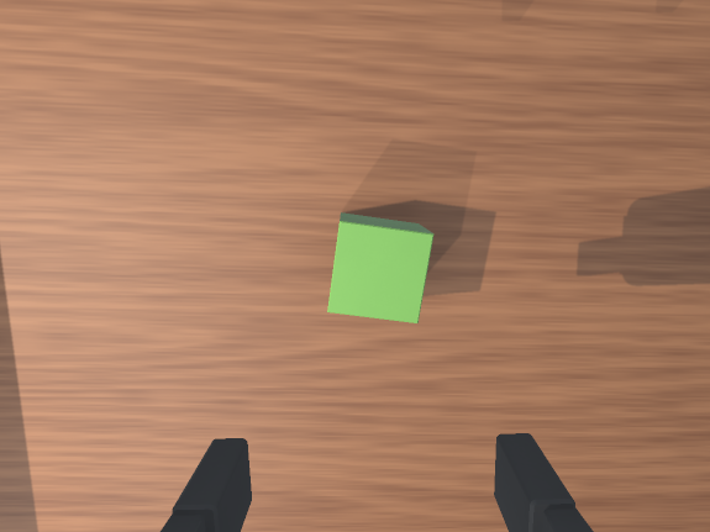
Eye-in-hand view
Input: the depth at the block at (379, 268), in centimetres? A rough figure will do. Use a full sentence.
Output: The block at (379, 268) appears at a camera distance of 18 cm.
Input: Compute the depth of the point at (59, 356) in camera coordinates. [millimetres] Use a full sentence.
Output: The point at (59, 356) has a depth from the camera of 233 mm.
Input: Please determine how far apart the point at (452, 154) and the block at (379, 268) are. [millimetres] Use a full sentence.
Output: The segment joining the point at (452, 154) and the block at (379, 268) has a length of 75 mm.
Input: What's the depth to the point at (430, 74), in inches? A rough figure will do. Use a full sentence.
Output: From the lens, the point at (430, 74) is about 8 in away.
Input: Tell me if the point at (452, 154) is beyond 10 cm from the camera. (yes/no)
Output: Yes.
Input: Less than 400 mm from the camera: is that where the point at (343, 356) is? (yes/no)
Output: Yes.
